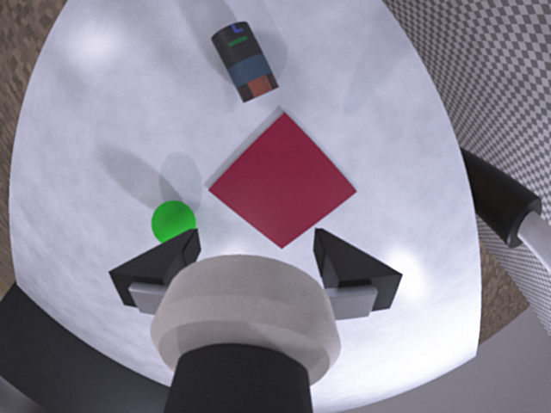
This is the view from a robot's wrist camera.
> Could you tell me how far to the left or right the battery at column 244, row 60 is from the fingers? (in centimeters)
0.5 cm left
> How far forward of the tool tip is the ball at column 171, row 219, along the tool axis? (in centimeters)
2.6 cm
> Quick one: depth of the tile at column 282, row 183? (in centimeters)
18.2 cm
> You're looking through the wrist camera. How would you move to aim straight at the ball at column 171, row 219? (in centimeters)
6.7 cm left, 0.1 cm up
